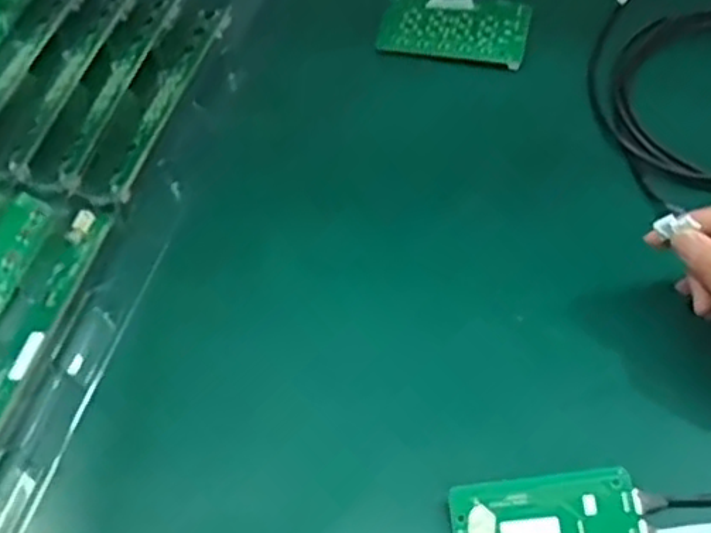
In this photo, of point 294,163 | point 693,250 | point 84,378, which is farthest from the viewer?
point 294,163

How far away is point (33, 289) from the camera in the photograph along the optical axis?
514 mm

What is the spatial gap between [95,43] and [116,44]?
16mm

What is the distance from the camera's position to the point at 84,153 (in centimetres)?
56.3

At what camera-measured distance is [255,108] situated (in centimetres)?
58.0

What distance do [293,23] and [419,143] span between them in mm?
129

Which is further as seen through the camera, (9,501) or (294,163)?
(294,163)

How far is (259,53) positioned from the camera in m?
0.596

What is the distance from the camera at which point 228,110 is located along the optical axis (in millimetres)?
573

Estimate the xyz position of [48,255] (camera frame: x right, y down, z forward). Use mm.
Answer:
(-184, -6, 526)

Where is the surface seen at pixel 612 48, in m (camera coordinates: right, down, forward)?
(0.188, -0.158, 0.607)

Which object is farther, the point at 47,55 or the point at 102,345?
the point at 47,55

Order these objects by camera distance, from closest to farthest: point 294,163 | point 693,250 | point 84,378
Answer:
point 693,250, point 84,378, point 294,163

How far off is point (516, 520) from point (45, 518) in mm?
248

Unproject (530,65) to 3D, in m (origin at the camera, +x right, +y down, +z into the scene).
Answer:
(0.125, -0.142, 0.594)

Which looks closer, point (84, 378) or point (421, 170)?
point (84, 378)

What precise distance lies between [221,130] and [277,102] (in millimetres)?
45

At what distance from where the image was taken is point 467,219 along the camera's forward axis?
55.7 cm

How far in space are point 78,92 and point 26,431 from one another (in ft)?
0.799

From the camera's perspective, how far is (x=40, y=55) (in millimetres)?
616

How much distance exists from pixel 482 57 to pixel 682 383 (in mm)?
274

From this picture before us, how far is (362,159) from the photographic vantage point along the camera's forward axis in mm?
570

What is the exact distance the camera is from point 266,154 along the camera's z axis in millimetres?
570
